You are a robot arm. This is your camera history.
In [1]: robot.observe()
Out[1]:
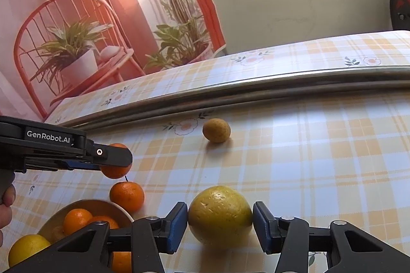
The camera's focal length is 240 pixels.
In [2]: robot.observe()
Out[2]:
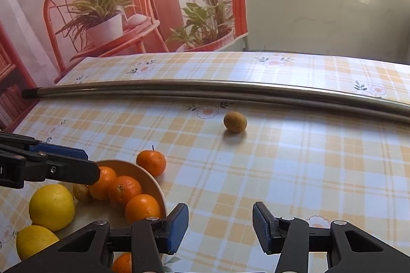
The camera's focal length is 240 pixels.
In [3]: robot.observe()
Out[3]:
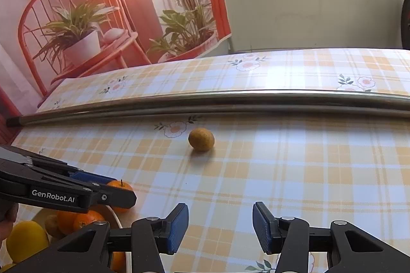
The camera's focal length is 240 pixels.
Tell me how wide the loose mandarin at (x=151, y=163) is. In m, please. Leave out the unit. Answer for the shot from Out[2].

0.026

